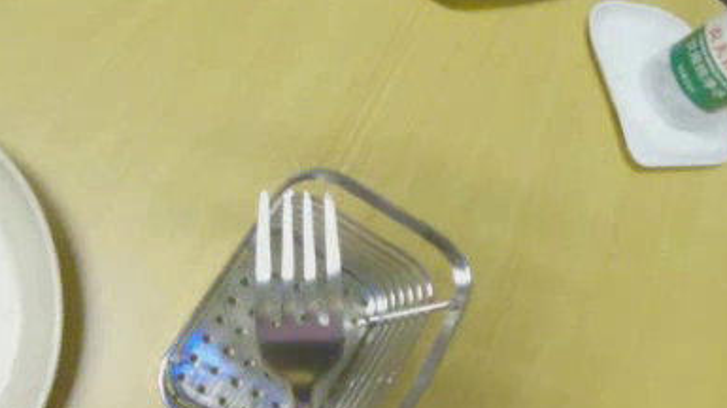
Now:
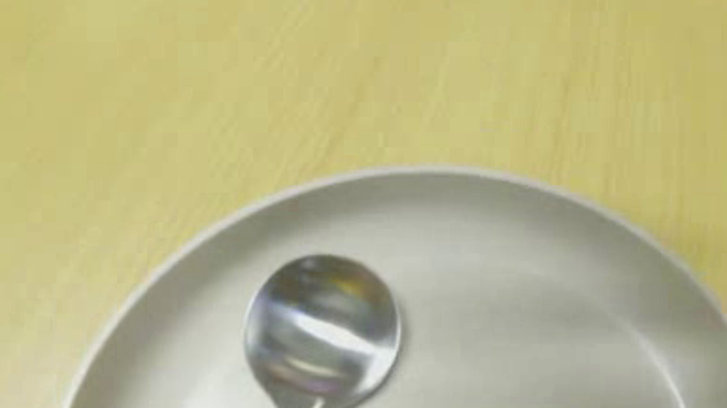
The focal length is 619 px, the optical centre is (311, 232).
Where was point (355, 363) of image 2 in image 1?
out of view
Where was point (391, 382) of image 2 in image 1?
out of view
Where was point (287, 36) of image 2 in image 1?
out of view
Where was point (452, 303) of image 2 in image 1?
out of view
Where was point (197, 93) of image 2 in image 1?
out of view
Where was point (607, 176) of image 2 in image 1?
[64, 114]
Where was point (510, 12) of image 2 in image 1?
out of view
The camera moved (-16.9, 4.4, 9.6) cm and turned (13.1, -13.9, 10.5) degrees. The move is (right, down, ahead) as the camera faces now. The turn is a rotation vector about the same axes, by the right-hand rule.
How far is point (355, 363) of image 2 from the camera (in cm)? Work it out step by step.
Same point in image 1: out of view, so can't triangulate
Depth by eye ≈ 17.6 cm
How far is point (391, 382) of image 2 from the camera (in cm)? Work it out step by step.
Same point in image 1: out of view, so can't triangulate
Depth by eye ≈ 18.0 cm
